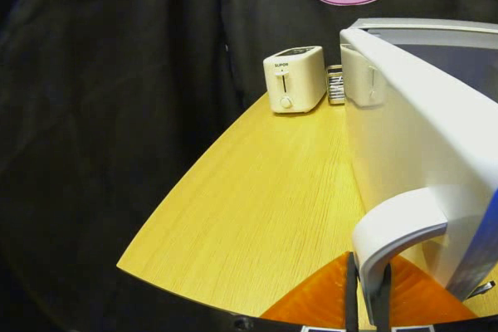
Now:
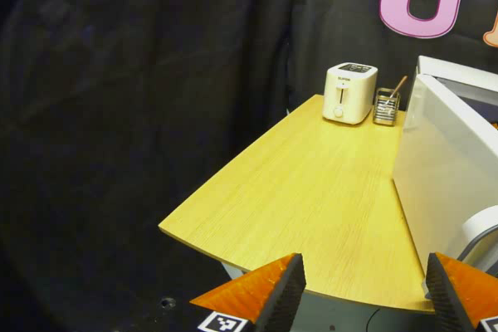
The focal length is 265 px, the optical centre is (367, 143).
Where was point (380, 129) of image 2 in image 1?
[338, 109]
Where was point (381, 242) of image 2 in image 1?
[348, 246]
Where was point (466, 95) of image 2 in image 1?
[413, 42]
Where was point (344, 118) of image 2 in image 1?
[294, 107]
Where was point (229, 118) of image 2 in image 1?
[178, 136]
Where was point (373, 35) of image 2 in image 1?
[312, 14]
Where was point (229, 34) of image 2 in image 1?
[154, 50]
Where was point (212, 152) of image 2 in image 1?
[170, 176]
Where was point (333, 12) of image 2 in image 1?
[261, 2]
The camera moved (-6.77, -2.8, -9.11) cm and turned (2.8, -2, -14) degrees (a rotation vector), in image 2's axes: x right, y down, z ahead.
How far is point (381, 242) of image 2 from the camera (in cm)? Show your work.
In image 1: (348, 246)
Lens distortion: too large to triangulate
Estimated depth ≈ 37.4 cm
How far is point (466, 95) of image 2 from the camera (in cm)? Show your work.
In image 1: (413, 42)
Lens distortion: too large to triangulate
Estimated depth ≈ 44.3 cm
